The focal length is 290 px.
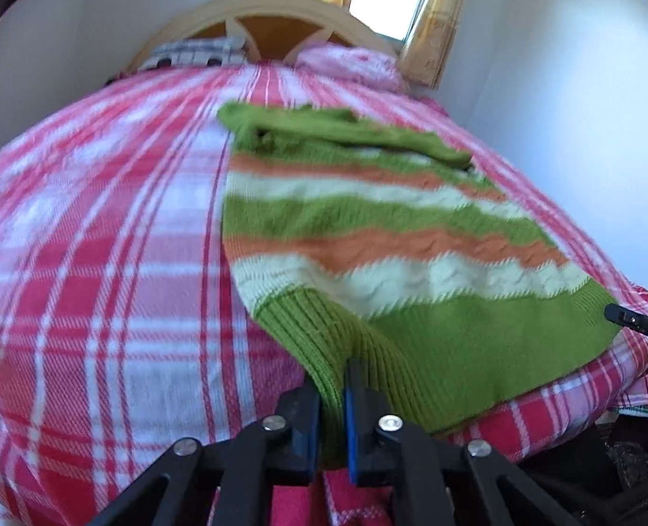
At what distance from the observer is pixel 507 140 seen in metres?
1.66

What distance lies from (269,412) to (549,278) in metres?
0.28

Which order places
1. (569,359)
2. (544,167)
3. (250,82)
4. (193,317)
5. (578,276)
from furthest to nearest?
(544,167) > (250,82) > (578,276) > (569,359) > (193,317)

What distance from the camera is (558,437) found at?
0.13 m

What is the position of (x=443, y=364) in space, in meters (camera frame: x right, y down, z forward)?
(0.066, 0.054, 0.141)

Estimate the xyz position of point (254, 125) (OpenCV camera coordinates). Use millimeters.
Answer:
(-78, -156, 292)

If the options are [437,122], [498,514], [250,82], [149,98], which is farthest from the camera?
[437,122]

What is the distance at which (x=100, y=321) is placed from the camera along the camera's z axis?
0.391ft

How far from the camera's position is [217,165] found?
0.867 feet

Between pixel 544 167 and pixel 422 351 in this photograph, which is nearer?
pixel 422 351

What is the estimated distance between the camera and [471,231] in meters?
0.24

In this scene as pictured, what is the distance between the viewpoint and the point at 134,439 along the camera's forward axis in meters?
0.09

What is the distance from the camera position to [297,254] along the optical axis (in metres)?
0.17

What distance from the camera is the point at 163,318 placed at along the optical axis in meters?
0.13

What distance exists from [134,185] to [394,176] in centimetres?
26.1

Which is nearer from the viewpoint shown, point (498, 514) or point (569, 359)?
point (498, 514)

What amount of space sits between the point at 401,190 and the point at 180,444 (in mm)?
276

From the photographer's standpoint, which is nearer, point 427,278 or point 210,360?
point 210,360

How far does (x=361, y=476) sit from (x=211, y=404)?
87 mm

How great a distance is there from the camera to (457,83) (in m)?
1.76

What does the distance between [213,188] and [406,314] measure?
18.2 centimetres

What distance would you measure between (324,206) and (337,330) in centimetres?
13.5

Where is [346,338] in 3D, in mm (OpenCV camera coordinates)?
(9, 30, 111)
